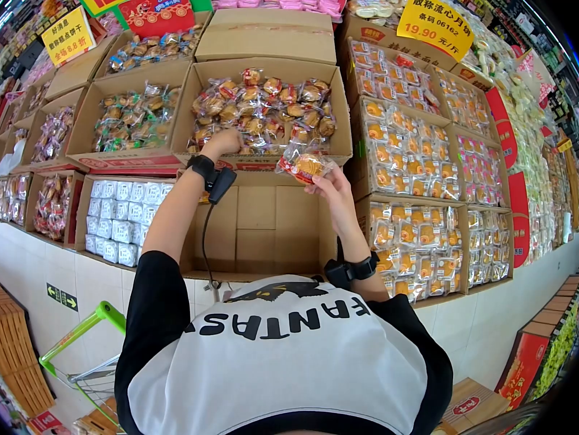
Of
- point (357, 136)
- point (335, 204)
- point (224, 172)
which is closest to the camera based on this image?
point (335, 204)

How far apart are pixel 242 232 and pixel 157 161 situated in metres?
0.32

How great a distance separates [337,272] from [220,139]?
32.6 centimetres

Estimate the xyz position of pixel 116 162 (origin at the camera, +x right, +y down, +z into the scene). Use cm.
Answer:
(-48.1, -14.8, 46.7)

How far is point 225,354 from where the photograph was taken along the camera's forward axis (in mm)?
188

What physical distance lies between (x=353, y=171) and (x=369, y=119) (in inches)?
6.35

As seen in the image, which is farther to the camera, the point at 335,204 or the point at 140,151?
the point at 140,151

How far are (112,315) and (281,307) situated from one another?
0.37 meters

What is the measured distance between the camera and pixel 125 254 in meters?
0.51

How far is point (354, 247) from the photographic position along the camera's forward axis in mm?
366

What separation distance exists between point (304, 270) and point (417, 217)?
0.37 m

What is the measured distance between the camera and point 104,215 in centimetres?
52.5

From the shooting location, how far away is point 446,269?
50.9 cm

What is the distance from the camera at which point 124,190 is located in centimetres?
55.0

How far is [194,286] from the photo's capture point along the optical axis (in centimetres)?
124.3

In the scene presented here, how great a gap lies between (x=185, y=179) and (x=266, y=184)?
33.2 centimetres

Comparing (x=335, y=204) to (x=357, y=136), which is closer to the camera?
(x=335, y=204)

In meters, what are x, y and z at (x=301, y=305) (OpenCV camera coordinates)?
(0.017, 0.113, 0.269)

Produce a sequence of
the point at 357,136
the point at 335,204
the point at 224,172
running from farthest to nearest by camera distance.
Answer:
the point at 357,136 > the point at 224,172 > the point at 335,204

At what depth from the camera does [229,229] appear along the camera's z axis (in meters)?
0.64

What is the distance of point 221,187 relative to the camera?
0.39 metres

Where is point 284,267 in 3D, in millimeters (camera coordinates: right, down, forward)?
(-14, 148, 655)
